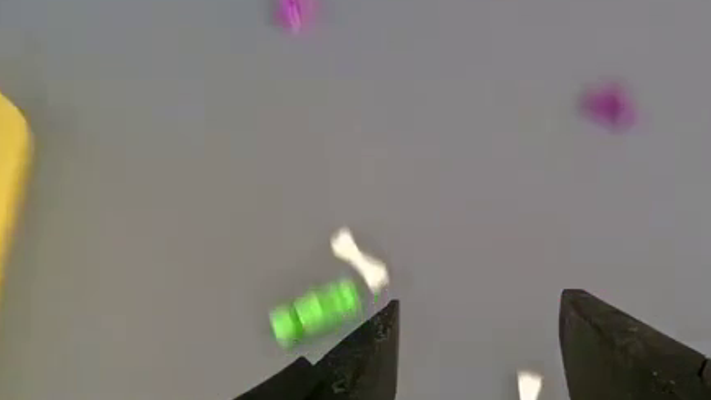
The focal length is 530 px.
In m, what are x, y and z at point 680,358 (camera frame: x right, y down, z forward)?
(0.045, 0.022, 0.068)

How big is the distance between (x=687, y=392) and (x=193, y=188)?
0.202 meters

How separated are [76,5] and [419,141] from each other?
0.167 m

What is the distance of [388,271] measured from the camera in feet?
0.693

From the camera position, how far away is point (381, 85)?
0.232m

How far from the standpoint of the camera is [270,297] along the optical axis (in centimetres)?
21.3

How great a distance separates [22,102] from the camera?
0.246 m

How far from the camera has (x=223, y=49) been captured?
0.244 meters

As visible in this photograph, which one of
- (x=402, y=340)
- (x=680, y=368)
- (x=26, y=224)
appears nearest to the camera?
(x=680, y=368)

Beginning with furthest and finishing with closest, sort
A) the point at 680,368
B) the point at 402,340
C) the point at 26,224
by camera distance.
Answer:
the point at 26,224 → the point at 402,340 → the point at 680,368

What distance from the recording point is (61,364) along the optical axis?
0.215 meters

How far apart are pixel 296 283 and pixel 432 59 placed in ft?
0.369

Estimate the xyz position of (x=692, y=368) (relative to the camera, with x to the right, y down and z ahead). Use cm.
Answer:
(4.5, 2.2, 6.4)

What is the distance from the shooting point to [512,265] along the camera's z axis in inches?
8.15

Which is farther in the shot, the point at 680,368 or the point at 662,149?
the point at 662,149

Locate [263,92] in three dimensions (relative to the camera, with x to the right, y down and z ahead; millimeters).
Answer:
(-38, -46, 236)

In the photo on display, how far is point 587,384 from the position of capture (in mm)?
83

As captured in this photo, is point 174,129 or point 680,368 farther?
point 174,129

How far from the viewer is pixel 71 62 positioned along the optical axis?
249 millimetres

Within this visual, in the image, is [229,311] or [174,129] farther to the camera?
[174,129]

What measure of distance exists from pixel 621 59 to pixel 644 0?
0.033m

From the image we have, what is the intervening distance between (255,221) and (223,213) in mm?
14

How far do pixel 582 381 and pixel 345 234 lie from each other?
0.445 feet
